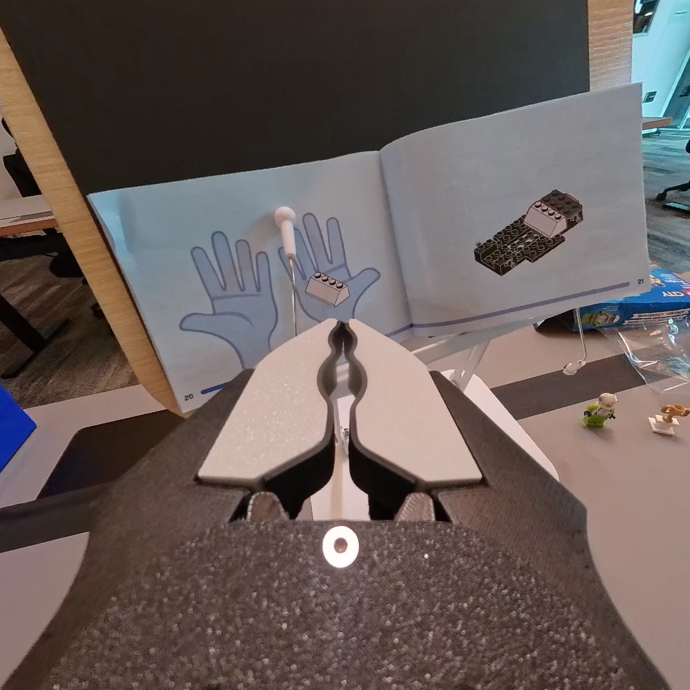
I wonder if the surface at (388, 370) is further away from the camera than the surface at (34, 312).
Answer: Nope
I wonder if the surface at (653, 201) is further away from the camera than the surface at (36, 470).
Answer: Yep
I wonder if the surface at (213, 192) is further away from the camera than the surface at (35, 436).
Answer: Nope
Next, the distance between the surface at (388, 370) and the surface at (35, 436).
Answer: 20.0 inches
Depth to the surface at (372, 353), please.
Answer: 4.0 inches
